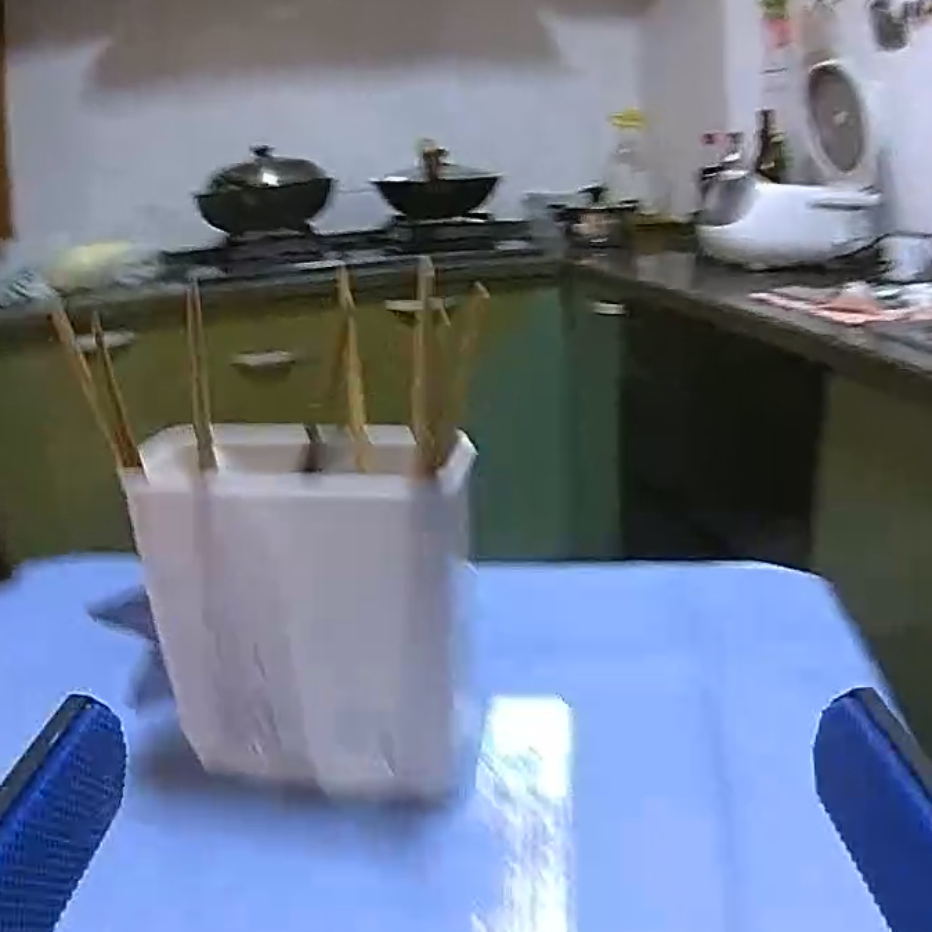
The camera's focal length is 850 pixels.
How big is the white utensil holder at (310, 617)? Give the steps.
Physical span ≈ 16.6 cm
Opposite edges: (298, 428), (301, 785)
Apparent span = sqrt((301 - 298)^2 + (785 - 428)^2) = 357 px
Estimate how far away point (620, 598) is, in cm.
54.1
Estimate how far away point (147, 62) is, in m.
1.894
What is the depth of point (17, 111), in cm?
184.7
